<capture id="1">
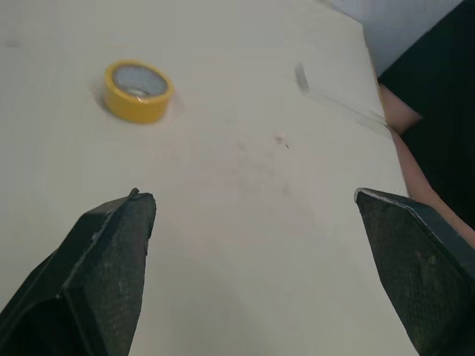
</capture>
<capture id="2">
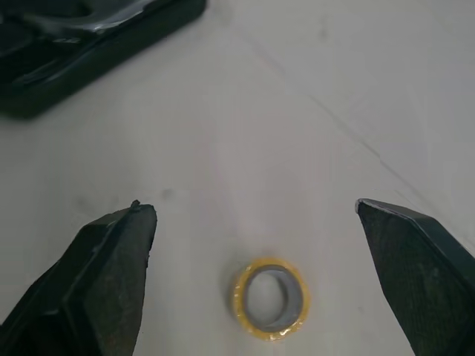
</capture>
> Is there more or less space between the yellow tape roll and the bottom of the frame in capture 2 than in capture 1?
less
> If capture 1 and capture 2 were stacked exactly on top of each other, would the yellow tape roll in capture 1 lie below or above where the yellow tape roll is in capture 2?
above
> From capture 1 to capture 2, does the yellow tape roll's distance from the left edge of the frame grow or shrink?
grow
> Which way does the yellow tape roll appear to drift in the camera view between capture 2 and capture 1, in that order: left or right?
left
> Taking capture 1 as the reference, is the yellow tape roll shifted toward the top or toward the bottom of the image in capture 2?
toward the bottom
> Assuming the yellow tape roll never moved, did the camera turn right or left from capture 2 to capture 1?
right
